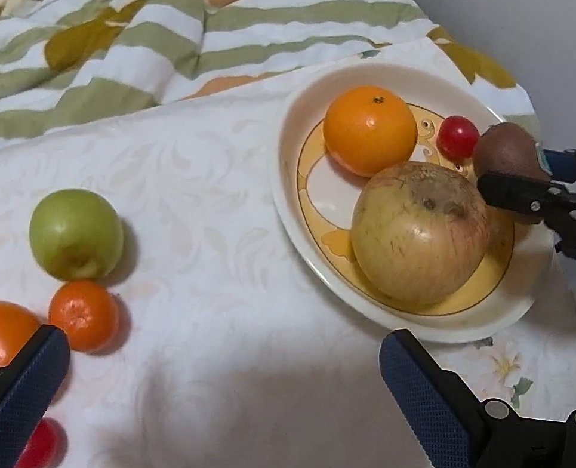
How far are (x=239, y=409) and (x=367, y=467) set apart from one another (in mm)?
78

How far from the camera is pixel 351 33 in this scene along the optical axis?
23.17 inches

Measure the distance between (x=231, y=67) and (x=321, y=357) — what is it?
1.556 ft

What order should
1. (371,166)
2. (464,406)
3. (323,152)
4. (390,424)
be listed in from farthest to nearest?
(323,152), (371,166), (390,424), (464,406)

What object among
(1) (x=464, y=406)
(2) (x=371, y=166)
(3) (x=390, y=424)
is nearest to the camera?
(1) (x=464, y=406)

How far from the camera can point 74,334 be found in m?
0.149

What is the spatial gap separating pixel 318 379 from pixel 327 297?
0.150 feet

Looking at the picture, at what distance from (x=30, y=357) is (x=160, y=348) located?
107 mm

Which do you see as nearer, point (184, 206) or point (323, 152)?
point (184, 206)

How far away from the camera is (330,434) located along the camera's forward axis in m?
0.170

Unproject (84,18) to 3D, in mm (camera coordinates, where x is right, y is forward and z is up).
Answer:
(-377, 540, 424)

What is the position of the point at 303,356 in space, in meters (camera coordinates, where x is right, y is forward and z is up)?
(0.010, 0.186, -0.064)

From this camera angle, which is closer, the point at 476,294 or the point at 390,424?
the point at 390,424

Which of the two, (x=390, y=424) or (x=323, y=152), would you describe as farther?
(x=323, y=152)

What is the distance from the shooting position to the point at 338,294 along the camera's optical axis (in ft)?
0.548

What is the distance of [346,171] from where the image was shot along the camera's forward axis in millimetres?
232

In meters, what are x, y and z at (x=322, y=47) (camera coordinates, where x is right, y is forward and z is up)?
(0.060, 0.505, 0.280)

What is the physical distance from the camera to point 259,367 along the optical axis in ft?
0.594

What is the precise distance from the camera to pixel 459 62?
0.447 meters

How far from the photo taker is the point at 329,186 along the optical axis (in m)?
0.226

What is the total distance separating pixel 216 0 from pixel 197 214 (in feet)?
1.943

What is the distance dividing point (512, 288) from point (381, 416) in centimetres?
11.0

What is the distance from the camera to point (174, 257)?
0.200m
